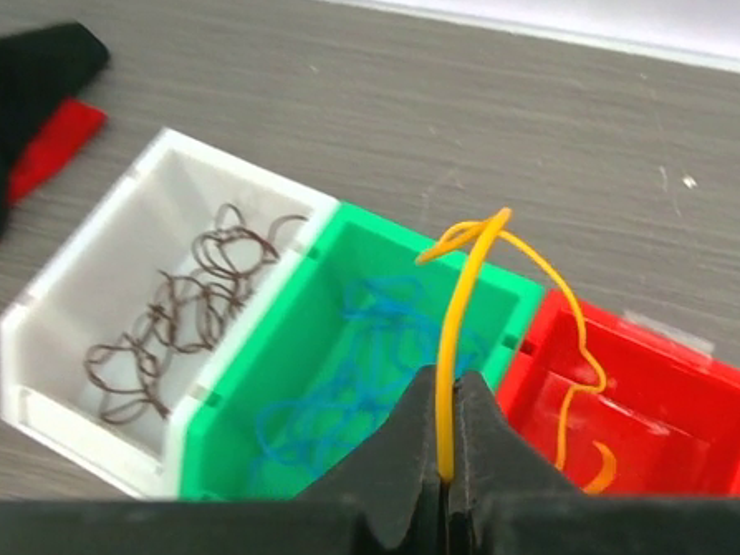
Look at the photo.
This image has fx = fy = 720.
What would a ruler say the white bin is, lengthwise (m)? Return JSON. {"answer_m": 0.183}
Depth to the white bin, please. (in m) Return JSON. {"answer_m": 0.397}
